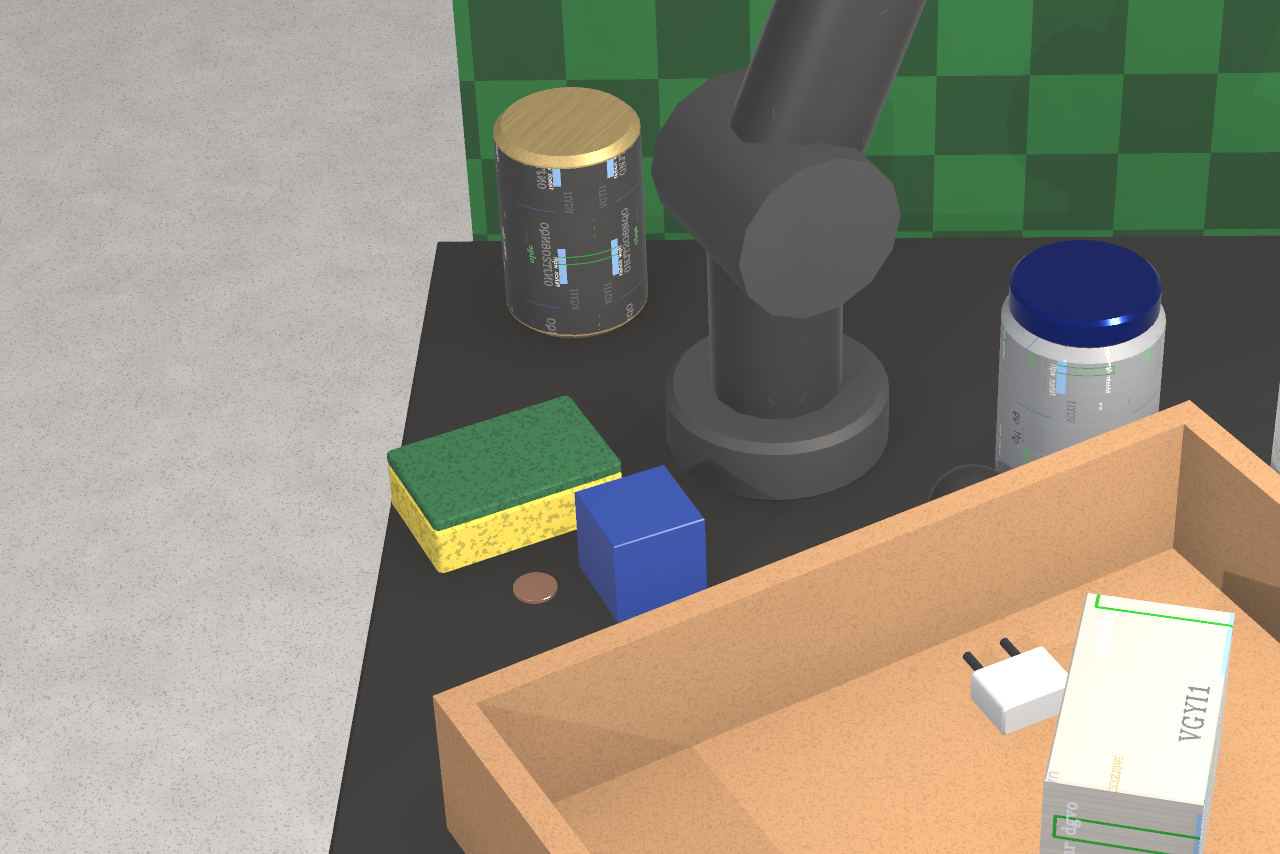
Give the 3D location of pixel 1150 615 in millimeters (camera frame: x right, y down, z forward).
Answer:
(209, 77, 1227)

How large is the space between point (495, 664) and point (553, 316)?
24.9 centimetres

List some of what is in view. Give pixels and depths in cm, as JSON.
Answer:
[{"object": "sponge", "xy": [498, 482], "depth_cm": 139.3}, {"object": "can", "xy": [571, 211], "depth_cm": 148.7}]

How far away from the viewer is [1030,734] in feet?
4.222

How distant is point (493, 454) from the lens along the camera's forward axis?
1410mm

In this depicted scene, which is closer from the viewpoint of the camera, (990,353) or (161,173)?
(990,353)

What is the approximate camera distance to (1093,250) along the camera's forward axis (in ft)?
4.484

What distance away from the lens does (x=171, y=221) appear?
10.716 feet

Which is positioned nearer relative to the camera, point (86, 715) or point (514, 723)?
point (514, 723)

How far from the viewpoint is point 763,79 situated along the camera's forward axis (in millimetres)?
1337

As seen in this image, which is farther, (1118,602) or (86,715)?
(86,715)

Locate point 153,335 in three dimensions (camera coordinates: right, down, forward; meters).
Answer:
(-0.503, -0.095, 3.095)

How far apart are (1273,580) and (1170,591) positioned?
0.189 ft

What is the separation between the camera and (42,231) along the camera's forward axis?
3260 mm

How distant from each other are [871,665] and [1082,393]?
155 millimetres

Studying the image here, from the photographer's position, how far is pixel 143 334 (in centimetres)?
309.7

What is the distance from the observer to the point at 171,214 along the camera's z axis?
327.8 cm

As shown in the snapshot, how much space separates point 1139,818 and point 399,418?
6.132 ft
